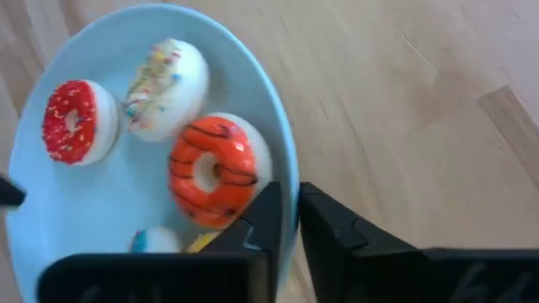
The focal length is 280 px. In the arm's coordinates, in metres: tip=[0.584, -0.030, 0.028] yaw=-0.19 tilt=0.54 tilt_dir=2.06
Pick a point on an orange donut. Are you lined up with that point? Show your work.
Orange donut: at (212, 138)
Where the gripper would land: (309, 192)
Offset right in the picture ~ -0.031 m
Offset up in the picture ~ 0.024 m
Picture right, in the arm's axes = (cos(yaw), sin(yaw)) = (cos(-0.19), sin(-0.19)) = (0.982, -0.189)
Picture up, in the arm's axes = (-sin(yaw), cos(yaw)) = (0.189, 0.982)
Move = offset right * picture right + offset up * picture up = -0.031 * (0.982, -0.189) + 0.024 * (0.189, 0.982) = (-0.026, 0.029) m
Target = tip + move = (0.584, -0.030) + (-0.026, 0.029) = (0.558, -0.001) m
Length of the move = sqrt((-0.026)**2 + 0.029**2) = 0.039 m
Lined up (within 0.02 m)? 0.039 >= 0.02, so no
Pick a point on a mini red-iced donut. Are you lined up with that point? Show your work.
Mini red-iced donut: at (79, 126)
Where the gripper would land: (309, 192)
Offset right in the picture ~ -0.120 m
Offset up in the picture ~ 0.033 m
Picture right, in the arm's axes = (cos(yaw), sin(yaw)) = (cos(-0.19), sin(-0.19)) = (0.982, -0.189)
Picture up, in the arm's axes = (-sin(yaw), cos(yaw)) = (0.189, 0.982)
Move = offset right * picture right + offset up * picture up = -0.120 * (0.982, -0.189) + 0.033 * (0.189, 0.982) = (-0.112, 0.055) m
Target = tip + move = (0.584, -0.030) + (-0.112, 0.055) = (0.472, 0.025) m
Length of the move = sqrt((-0.112)**2 + 0.055**2) = 0.125 m
Lined up (within 0.02 m)? 0.125 >= 0.02, so no
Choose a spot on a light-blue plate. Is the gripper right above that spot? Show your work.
Light-blue plate: at (102, 200)
Where the gripper would land: (309, 192)
Offset right in the picture ~ -0.120 m
Offset up in the picture ~ -0.009 m
Picture right, in the arm's axes = (cos(yaw), sin(yaw)) = (cos(-0.19), sin(-0.19)) = (0.982, -0.189)
Picture up, in the arm's axes = (-sin(yaw), cos(yaw)) = (0.189, 0.982)
Move = offset right * picture right + offset up * picture up = -0.120 * (0.982, -0.189) + (-0.009) * (0.189, 0.982) = (-0.120, 0.014) m
Target = tip + move = (0.584, -0.030) + (-0.120, 0.014) = (0.464, -0.016) m
Length of the move = sqrt((-0.120)**2 + 0.014**2) = 0.121 m
Lined up (within 0.02 m)? 0.121 >= 0.02, so no
